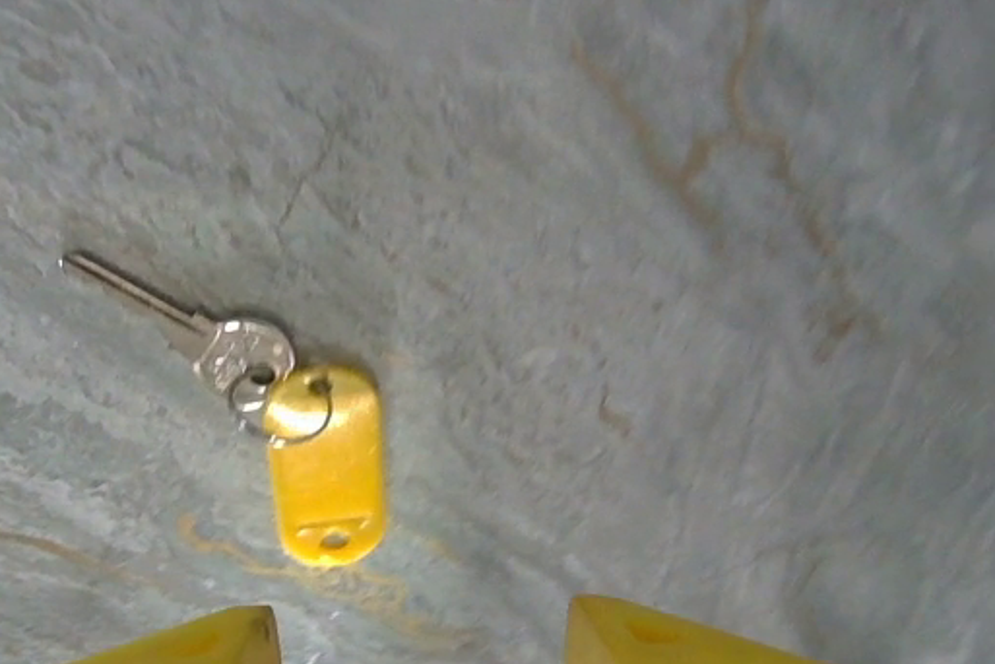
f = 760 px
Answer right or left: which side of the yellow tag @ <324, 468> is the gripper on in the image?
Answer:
right
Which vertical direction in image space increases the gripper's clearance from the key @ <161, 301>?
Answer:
down
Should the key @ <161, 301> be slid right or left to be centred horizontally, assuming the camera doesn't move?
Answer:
right
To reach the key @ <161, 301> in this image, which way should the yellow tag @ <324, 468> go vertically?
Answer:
up
